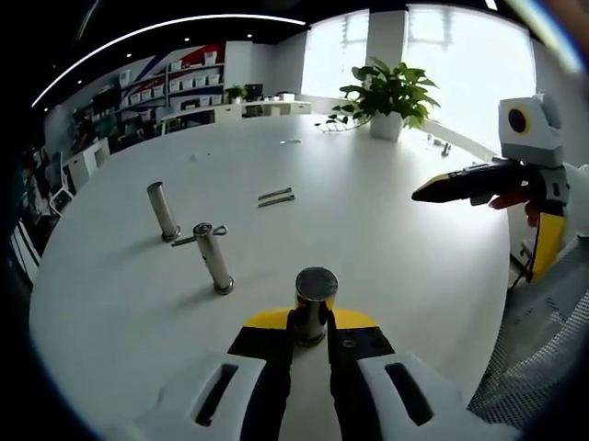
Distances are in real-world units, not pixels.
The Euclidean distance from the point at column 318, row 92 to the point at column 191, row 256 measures 404.4 cm.
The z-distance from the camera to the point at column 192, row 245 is 17.8 cm.
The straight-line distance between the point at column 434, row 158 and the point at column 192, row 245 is 80.9 cm.
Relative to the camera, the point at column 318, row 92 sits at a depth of 320.6 cm.
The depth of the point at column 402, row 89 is 54.9 cm.
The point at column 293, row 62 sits 334.2 cm from the camera.
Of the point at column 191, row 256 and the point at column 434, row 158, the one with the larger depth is the point at column 434, row 158.
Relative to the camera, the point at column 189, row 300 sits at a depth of 13.0 cm.
